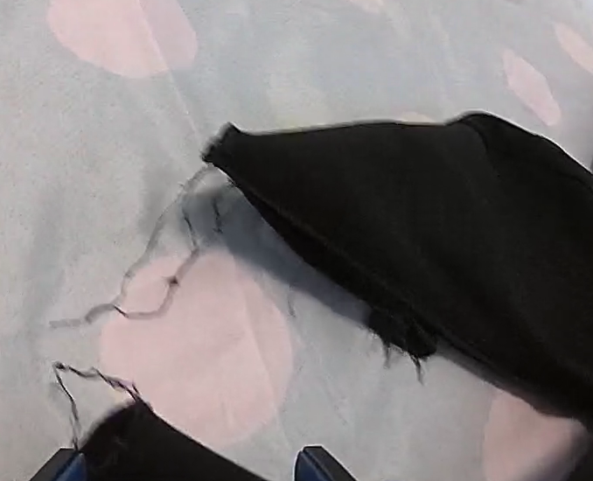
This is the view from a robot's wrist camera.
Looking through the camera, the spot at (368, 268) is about 9.4 inches away.
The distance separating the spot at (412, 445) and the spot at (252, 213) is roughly 4.3 inches.
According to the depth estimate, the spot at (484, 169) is 12.4 inches from the camera.
